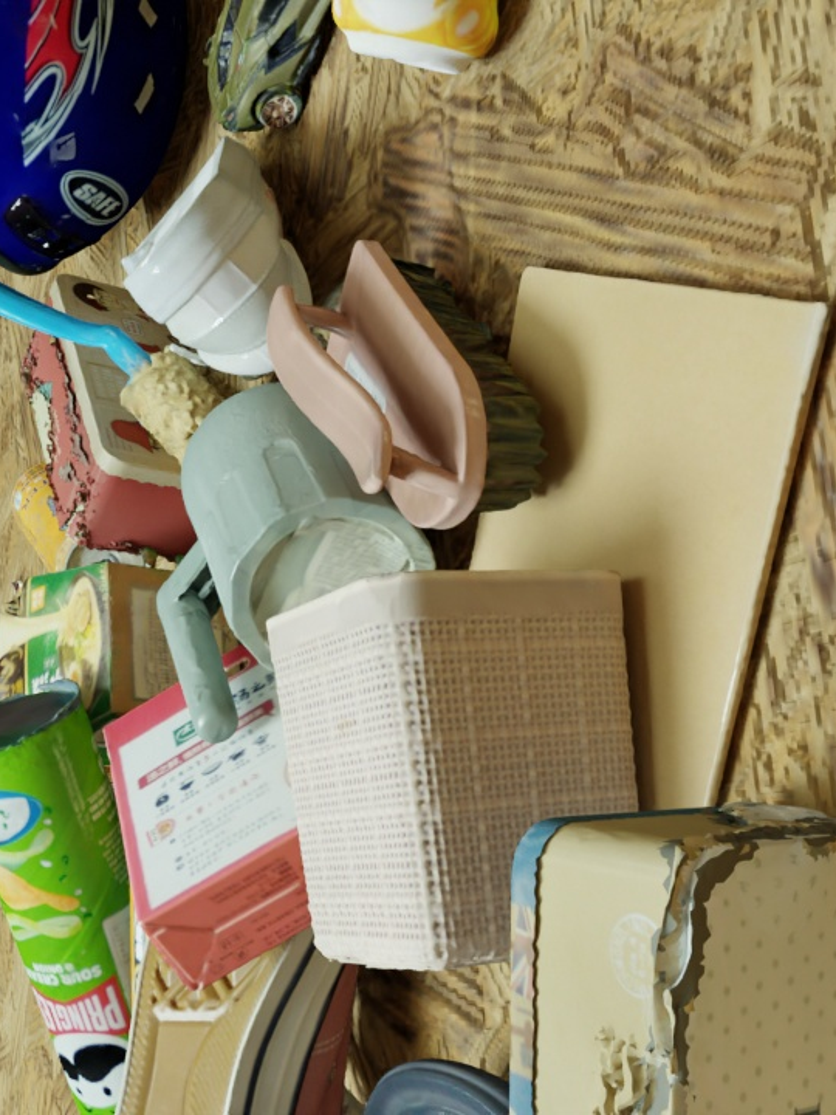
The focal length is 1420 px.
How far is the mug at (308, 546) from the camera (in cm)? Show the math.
Opposite edges: (192, 724), (422, 532)
Actual size parallel to the image plane ≈ 11.9 cm
Size in the image = √((422 - 192)² + (724 - 532)²) = 300 px
Distance = focal length · actual size / size in the image = 1420 · 11.9 / 300 = 56.3 cm
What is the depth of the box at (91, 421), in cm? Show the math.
Opposite edges: (78, 275), (116, 550)
Actual size parallel to the image plane ≈ 15.4 cm
Size in the image = √((116 - 78)² + (550 - 275)²) = 278 px
Distance = focal length · actual size / size in the image = 1420 · 15.4 / 278 = 78.7 cm
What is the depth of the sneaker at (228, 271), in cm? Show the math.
Opposite edges: (256, 159), (137, 305)
Actual size parallel to the image plane ≈ 9.0 cm
Size in the image = √((256 - 137)² + (305 - 159)²) = 188 px
Distance = focal length · actual size / size in the image = 1420 · 9.0 / 188 = 68.0 cm
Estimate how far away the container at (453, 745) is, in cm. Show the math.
Opposite edges: (448, 570), (448, 970)
Actual size parallel to the image plane ≈ 12.4 cm
Size in the image = 970 - 570 = 400 px
Distance = focal length · actual size / size in the image = 1420 · 12.4 / 400 = 44.0 cm
